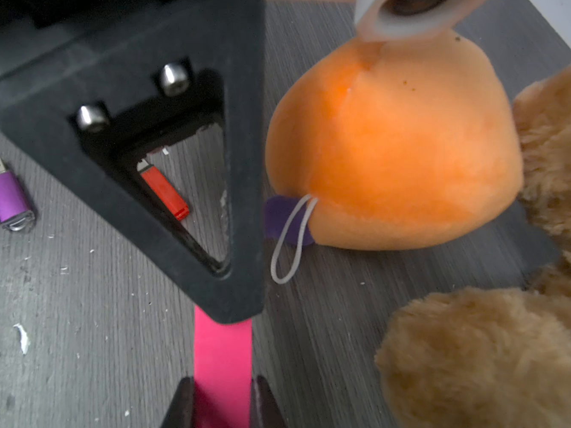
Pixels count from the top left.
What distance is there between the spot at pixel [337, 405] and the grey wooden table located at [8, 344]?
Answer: 6.9 inches
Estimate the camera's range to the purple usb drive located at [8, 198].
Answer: 5.5 inches
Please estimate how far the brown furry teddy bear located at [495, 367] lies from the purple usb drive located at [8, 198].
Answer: 9.5 inches
